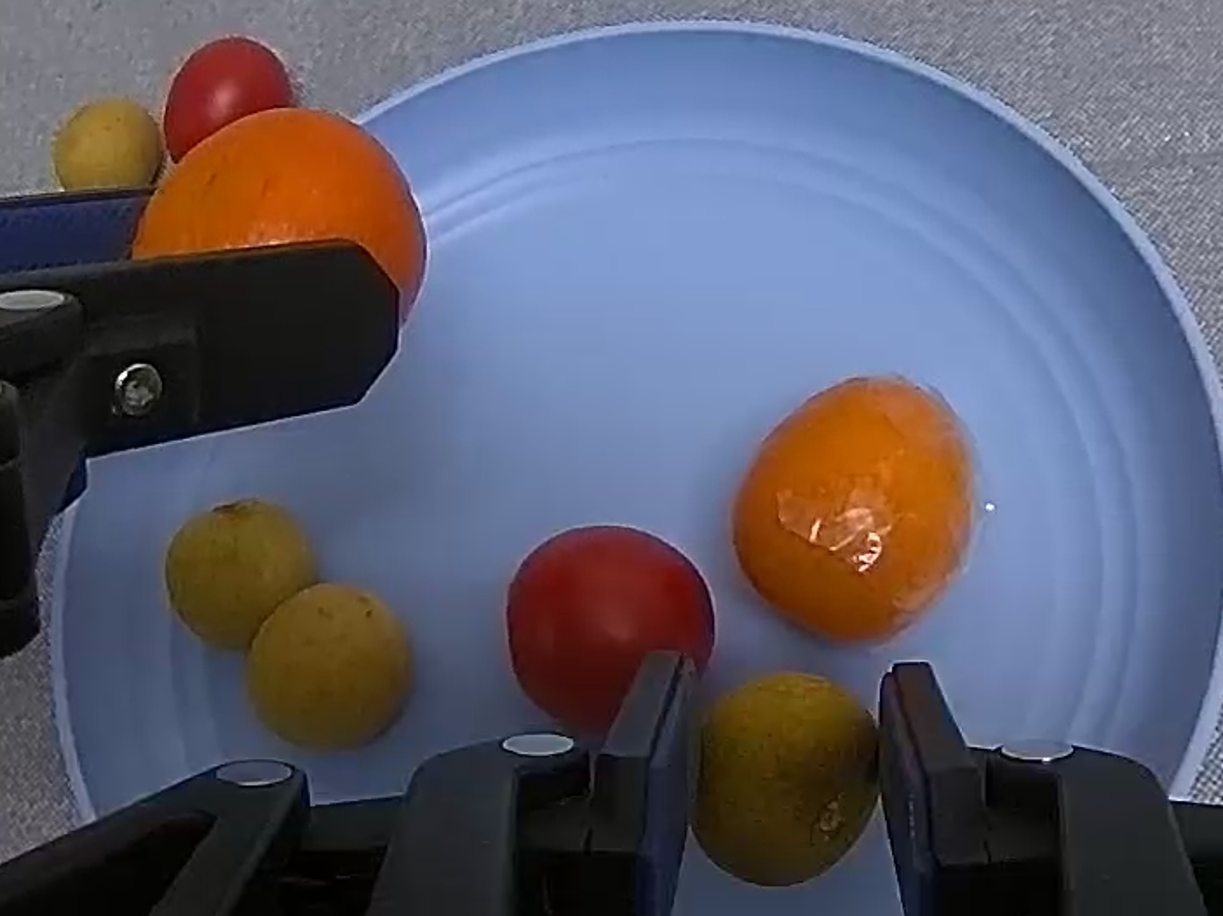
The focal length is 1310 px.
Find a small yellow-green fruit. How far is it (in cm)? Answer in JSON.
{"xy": [333, 660], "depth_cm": 19.7}
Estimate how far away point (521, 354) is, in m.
0.24
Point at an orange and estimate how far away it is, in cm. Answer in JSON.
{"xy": [856, 511], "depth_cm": 18.8}
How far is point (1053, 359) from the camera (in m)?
0.22
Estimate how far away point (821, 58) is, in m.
0.24
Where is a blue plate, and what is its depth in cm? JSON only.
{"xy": [673, 229], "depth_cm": 24.7}
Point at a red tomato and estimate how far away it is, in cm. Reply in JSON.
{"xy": [594, 598], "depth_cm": 19.2}
